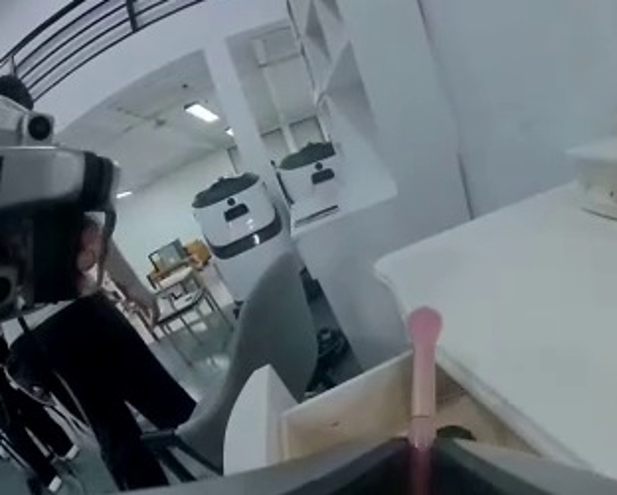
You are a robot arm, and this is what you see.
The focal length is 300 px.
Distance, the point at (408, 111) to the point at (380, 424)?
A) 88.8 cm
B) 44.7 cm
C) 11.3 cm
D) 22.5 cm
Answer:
A) 88.8 cm
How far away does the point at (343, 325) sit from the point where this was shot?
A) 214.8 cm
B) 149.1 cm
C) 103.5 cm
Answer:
C) 103.5 cm
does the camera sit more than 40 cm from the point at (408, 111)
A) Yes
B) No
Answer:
A) Yes
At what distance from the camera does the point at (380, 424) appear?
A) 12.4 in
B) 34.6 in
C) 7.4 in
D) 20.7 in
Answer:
A) 12.4 in
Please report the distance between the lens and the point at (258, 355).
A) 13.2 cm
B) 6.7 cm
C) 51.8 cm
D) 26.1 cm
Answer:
C) 51.8 cm
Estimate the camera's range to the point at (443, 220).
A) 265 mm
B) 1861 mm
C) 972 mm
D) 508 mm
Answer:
C) 972 mm
